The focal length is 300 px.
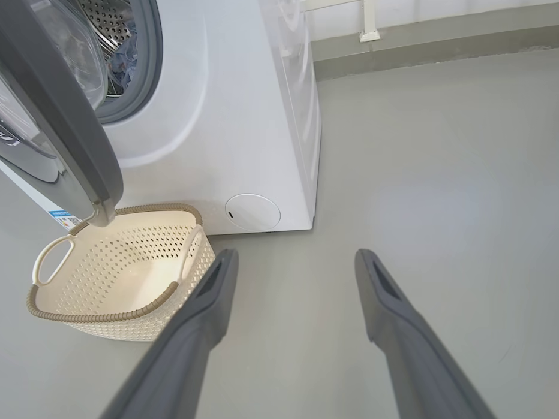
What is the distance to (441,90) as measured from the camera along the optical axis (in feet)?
2.894

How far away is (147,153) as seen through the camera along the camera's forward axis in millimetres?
502

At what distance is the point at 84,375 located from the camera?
49.9 centimetres

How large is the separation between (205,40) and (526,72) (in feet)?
3.249

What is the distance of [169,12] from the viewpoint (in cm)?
34.4

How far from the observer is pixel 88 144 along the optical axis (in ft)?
0.738

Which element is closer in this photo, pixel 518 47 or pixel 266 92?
pixel 266 92

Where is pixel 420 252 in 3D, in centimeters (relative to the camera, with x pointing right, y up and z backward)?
(24.2, -7.5, -50.1)

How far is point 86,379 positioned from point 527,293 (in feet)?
2.318

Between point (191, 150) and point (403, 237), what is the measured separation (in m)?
0.396

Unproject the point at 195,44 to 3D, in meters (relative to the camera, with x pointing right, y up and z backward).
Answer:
(-0.103, 0.204, -0.364)

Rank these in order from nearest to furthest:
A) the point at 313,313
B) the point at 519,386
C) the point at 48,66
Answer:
1. the point at 48,66
2. the point at 519,386
3. the point at 313,313

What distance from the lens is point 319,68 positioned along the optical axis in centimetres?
105.5

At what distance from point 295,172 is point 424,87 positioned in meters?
0.711

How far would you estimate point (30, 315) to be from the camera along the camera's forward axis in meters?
0.627

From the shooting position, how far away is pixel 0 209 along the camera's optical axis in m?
0.977

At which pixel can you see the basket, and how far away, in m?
(102,316), 0.403 m

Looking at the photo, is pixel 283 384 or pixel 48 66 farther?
pixel 283 384
